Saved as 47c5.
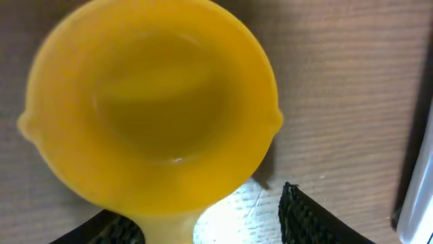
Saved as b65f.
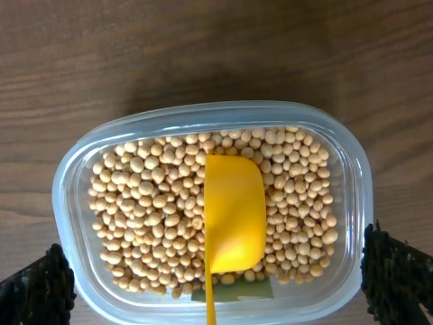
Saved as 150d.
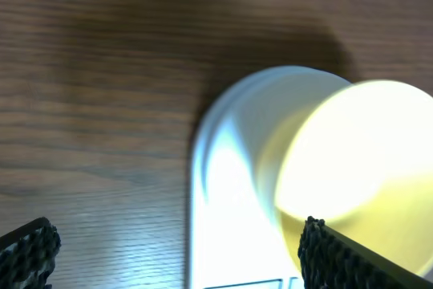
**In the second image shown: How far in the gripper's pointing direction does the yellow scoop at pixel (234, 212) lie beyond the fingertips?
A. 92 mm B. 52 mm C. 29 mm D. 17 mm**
B.

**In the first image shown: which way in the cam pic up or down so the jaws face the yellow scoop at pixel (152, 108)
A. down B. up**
B.

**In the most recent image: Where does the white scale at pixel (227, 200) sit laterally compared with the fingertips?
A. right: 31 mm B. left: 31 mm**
A.

